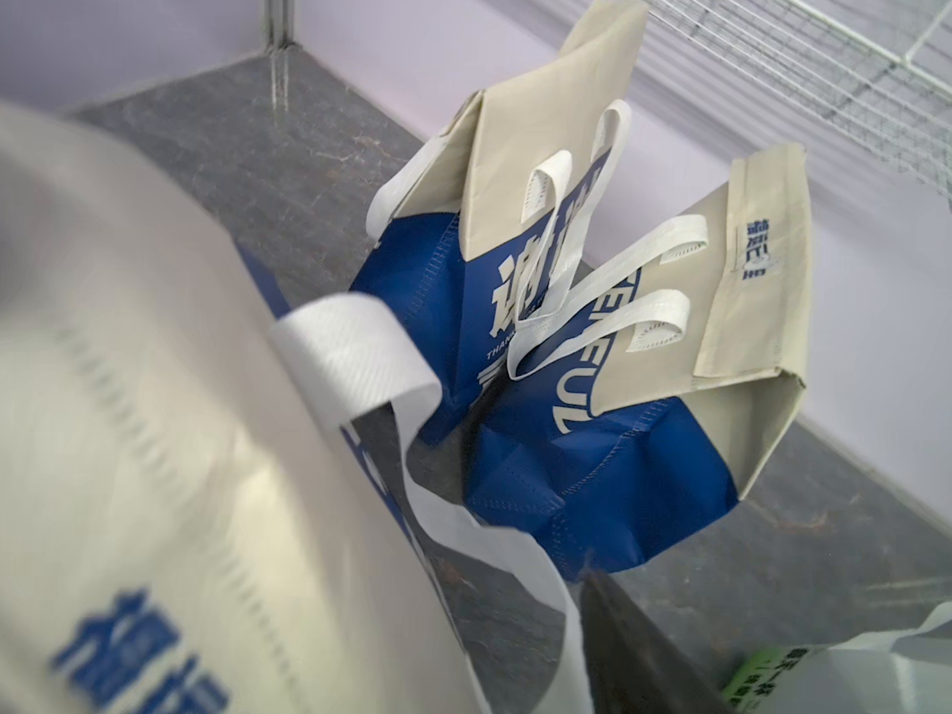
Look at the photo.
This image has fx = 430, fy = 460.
the bag at (635, 428) left/right from fingers (inches; positive means right) = 4.8
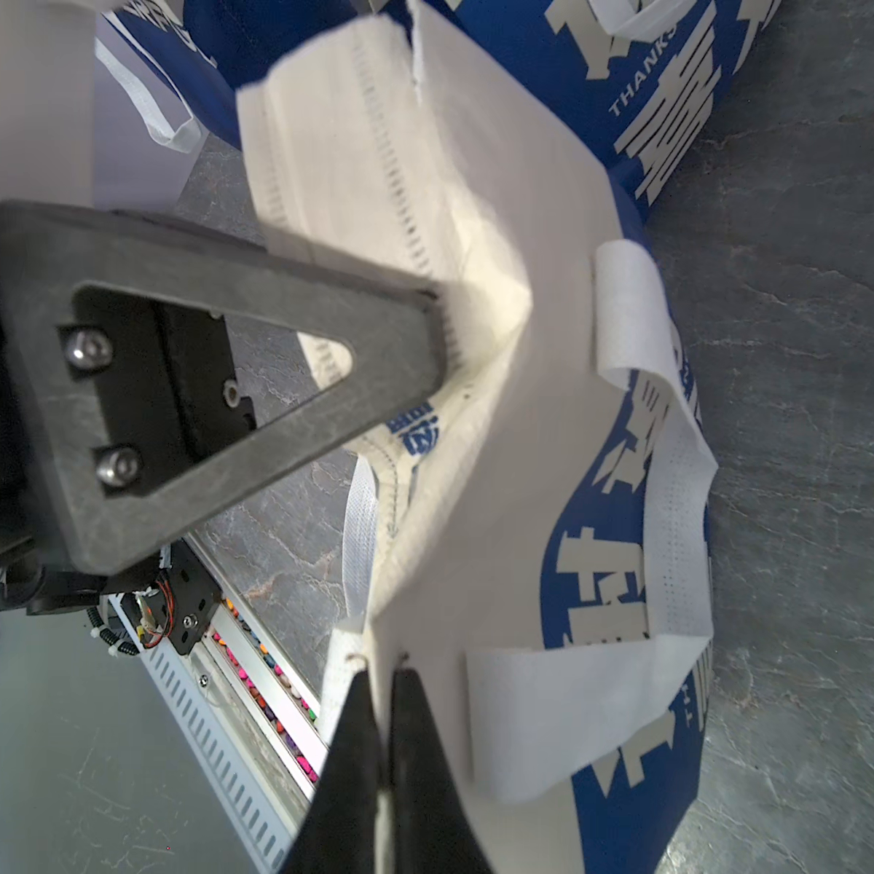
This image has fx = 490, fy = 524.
the bag at (415, 171) left/right from fingers (inches; count right as positive) = 0.2
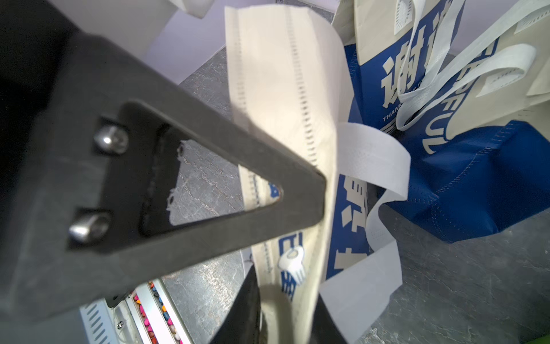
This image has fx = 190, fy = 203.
the bag at (476, 136) left/right from fingers (inches; count right as positive) = 7.1
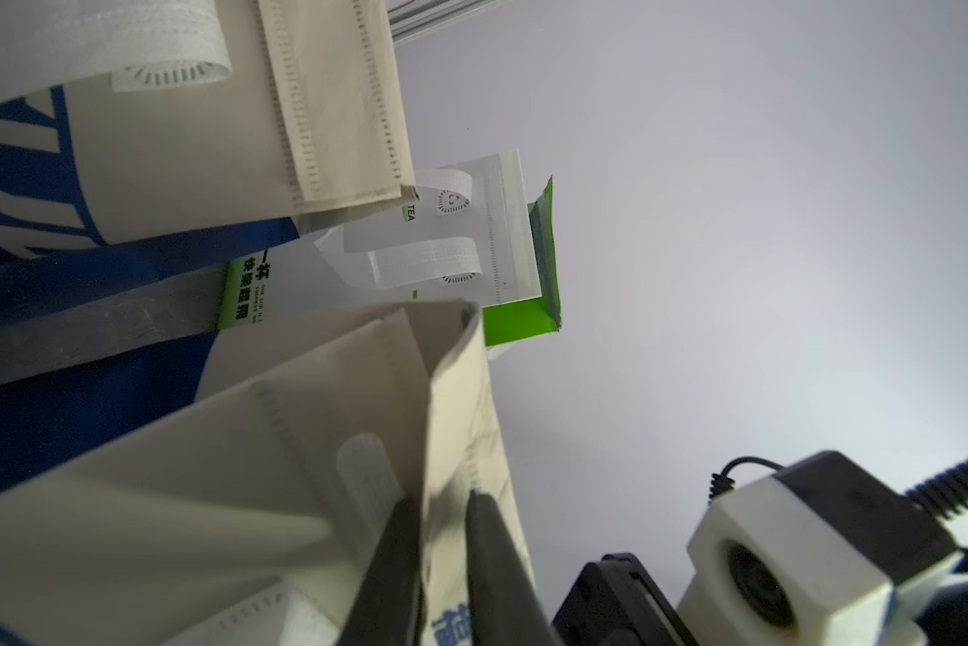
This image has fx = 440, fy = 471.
the bag at (202, 67) left/right from fingers (inches; count right as positive) = -2.5
